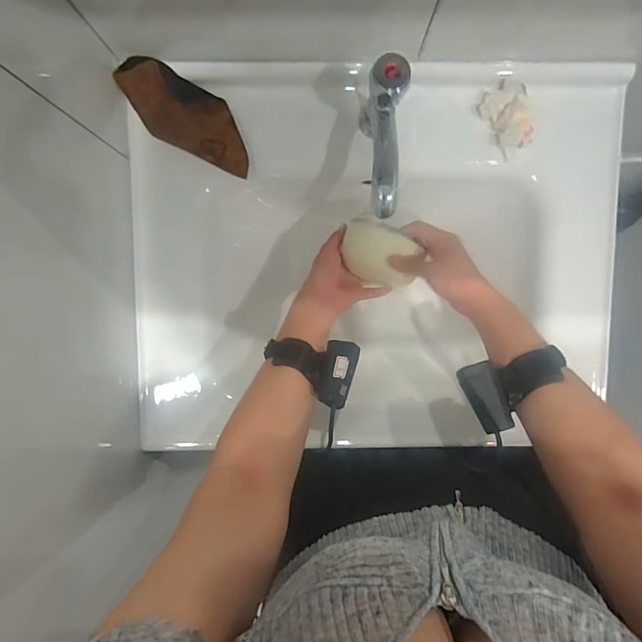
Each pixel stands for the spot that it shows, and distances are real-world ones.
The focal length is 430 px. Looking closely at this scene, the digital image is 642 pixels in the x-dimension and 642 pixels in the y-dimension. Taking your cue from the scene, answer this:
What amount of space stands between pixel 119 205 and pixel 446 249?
382 millimetres

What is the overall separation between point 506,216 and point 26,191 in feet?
1.736

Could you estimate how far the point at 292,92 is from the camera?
0.534 metres

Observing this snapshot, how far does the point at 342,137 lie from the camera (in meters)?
0.541

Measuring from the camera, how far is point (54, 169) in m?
0.398

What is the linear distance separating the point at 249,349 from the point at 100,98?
34.2cm

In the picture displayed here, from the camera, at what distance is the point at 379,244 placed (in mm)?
515

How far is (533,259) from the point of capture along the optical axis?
0.566 metres

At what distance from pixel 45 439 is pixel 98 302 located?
0.499 feet

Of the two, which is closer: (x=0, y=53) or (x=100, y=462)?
(x=0, y=53)

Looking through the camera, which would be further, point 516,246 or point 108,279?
point 516,246

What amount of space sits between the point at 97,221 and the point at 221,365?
222 millimetres

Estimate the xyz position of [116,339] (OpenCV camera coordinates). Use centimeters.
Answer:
(-23.7, 2.3, 49.3)

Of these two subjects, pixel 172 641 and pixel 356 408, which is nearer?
pixel 172 641

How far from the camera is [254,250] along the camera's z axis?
1.976 ft

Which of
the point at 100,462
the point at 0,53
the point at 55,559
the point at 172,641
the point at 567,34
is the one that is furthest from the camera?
the point at 567,34

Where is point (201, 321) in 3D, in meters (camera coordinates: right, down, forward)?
(-0.158, 0.002, 0.566)

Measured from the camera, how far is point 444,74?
519 mm

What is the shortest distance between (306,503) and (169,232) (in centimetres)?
37.0

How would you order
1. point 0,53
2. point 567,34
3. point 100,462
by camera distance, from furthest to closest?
point 567,34 > point 100,462 > point 0,53

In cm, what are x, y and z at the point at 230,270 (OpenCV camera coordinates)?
(-12.4, -6.8, 58.5)

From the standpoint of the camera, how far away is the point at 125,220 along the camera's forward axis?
520mm

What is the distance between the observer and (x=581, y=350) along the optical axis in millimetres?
548
